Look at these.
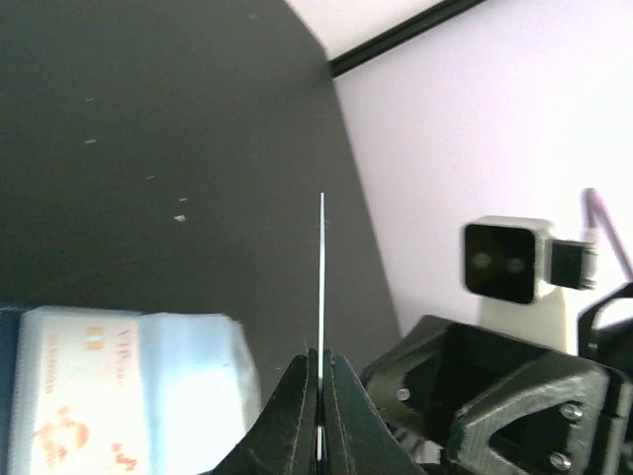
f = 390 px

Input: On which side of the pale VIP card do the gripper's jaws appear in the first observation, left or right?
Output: right
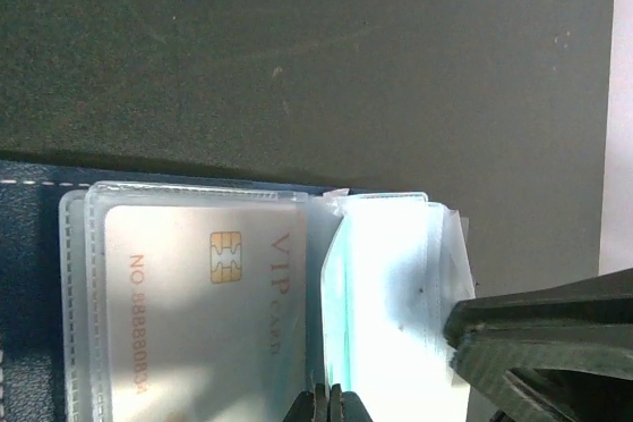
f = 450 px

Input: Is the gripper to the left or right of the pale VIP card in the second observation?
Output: right
